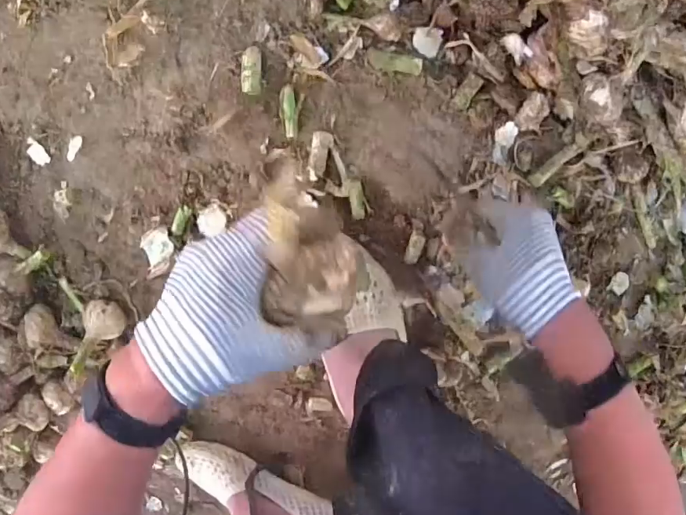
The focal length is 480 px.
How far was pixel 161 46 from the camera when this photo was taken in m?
0.403

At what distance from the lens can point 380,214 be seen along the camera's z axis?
1.528 feet

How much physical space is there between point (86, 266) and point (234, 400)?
23.8 centimetres

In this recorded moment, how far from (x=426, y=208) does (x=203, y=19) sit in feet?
0.919

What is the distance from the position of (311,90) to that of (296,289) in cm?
23.2

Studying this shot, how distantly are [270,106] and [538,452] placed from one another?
55.1 cm

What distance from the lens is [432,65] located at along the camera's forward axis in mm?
420

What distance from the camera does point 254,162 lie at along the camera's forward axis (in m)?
0.446

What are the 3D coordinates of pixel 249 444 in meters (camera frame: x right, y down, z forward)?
(-0.111, 0.239, 0.573)

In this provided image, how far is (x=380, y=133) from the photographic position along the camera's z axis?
1.431 feet

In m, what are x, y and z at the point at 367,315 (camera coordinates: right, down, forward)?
(0.024, 0.056, 0.462)

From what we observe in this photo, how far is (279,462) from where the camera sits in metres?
0.581

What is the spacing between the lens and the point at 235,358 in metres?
0.261

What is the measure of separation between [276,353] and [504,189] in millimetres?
291

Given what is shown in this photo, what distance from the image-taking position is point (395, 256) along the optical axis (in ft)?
1.555

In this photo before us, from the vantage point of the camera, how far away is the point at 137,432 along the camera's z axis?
0.257 meters

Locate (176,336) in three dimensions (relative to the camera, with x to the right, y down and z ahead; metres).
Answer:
(-0.094, 0.046, 0.261)
